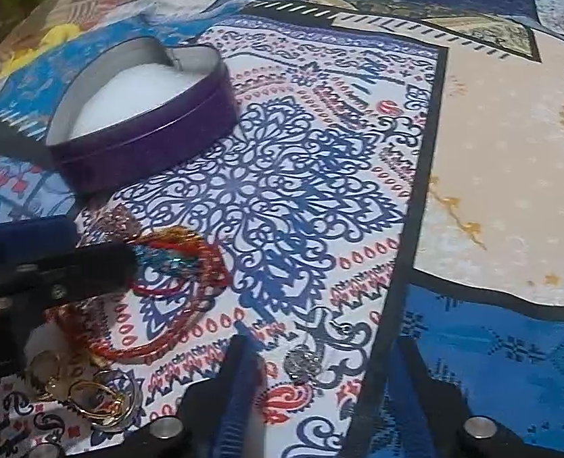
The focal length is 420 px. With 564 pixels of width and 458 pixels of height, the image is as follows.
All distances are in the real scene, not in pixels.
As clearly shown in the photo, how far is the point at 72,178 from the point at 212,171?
0.075m

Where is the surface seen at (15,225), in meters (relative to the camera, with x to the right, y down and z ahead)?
(-0.120, -0.003, 0.160)

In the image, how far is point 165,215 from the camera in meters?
0.177

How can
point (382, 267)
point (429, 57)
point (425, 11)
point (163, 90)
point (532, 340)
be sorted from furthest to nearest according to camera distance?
point (425, 11), point (429, 57), point (163, 90), point (382, 267), point (532, 340)

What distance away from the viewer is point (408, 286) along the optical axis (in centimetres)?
14.1

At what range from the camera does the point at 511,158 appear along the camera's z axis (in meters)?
0.188

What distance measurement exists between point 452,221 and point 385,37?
168 millimetres

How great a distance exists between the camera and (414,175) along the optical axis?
181mm

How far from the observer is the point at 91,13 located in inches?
35.36

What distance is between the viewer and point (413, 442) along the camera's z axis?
0.267ft

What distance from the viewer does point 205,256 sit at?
159mm

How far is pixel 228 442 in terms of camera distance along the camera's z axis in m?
0.080

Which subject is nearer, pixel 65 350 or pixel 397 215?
pixel 65 350

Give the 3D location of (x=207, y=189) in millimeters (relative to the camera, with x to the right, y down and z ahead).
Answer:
(-33, -18, 183)

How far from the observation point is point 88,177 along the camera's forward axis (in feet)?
0.631

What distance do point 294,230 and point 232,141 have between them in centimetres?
7.0

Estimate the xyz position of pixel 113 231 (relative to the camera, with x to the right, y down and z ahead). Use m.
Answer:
(-0.075, 0.001, 0.175)

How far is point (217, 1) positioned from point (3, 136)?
0.352 m

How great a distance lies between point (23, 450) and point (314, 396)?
10.2cm

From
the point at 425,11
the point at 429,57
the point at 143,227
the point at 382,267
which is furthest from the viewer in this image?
the point at 425,11

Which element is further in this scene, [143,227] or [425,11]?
[425,11]

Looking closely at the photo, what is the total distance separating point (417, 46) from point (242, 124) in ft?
0.466

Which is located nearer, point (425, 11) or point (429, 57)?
point (429, 57)
